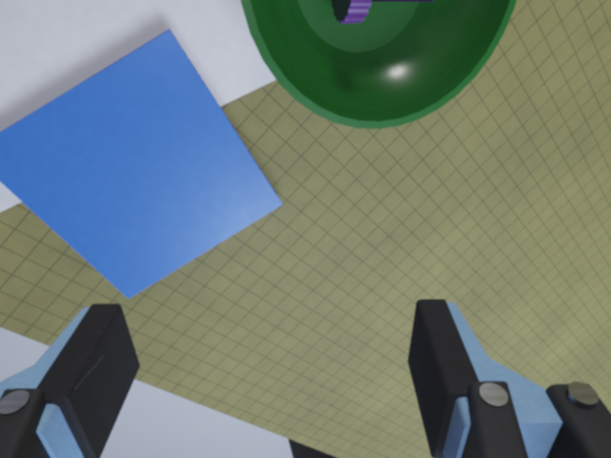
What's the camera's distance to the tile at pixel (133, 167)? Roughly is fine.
around 17 centimetres
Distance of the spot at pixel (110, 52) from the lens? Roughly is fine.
around 16 centimetres
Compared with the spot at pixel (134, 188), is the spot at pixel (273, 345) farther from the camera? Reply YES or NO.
YES
